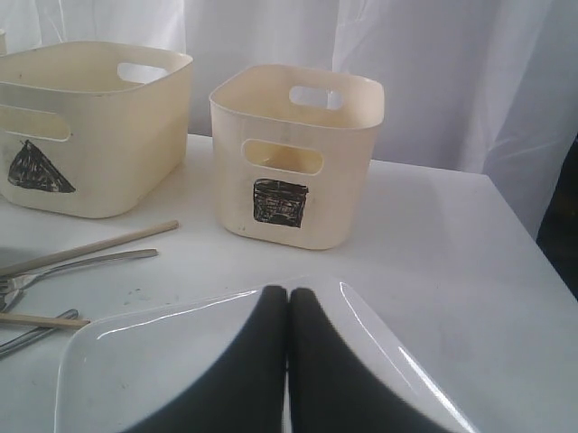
In this picture, how far from the camera is the white plate located at (162, 360)?
13.5 inches
Which one is less deep in the scene, the spot at pixel (554, 285) or the spot at pixel (39, 400)?
the spot at pixel (39, 400)
Is the spot at pixel (152, 232) in front of the spot at pixel (232, 285), as seen from the camera? Return a boolean.
false
camera to the spot at pixel (474, 75) distance pls
28.3 inches
Next, the distance between the white plate located at (162, 360) and the spot at pixel (152, 232).
7.2 inches
Based on this photo, what's the distance between the spot at pixel (39, 400) and the spot at pixel (232, 285)?
7.0 inches
the depth at the spot at pixel (168, 128)?
22.1 inches
